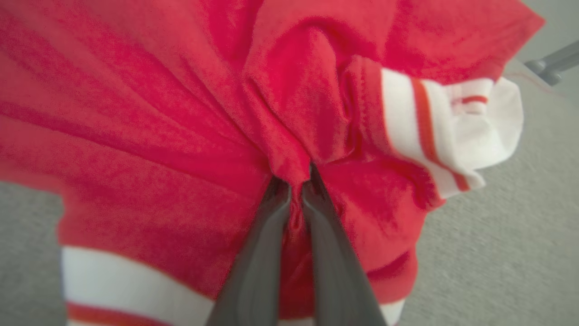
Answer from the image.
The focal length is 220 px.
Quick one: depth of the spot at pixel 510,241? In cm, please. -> 11.0 cm.
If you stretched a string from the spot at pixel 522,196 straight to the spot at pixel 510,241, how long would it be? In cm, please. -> 2.9 cm.
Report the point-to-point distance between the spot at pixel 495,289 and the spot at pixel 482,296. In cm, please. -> 0.9 cm.
